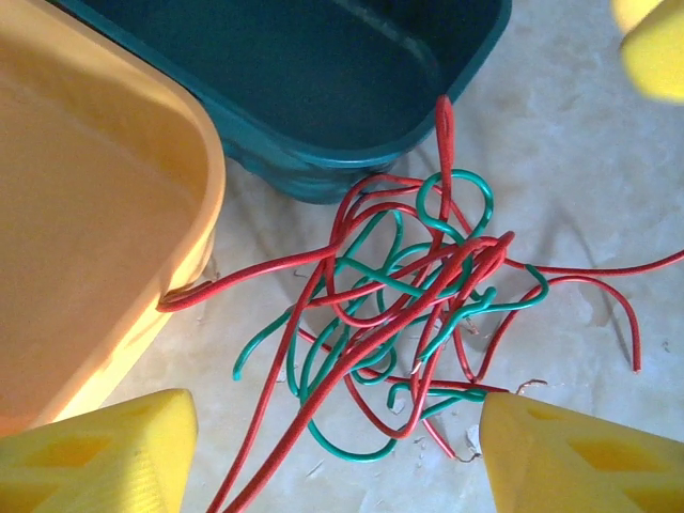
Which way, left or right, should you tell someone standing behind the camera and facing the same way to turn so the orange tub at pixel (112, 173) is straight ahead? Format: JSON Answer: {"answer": "left"}
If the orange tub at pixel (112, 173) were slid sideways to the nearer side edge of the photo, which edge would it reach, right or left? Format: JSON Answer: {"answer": "left"}
